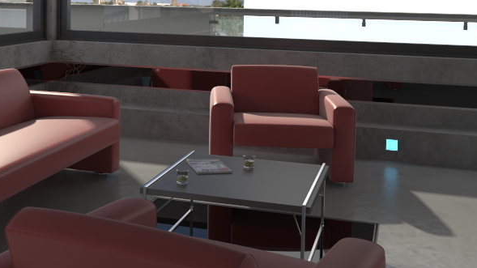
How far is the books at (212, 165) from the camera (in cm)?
476.1
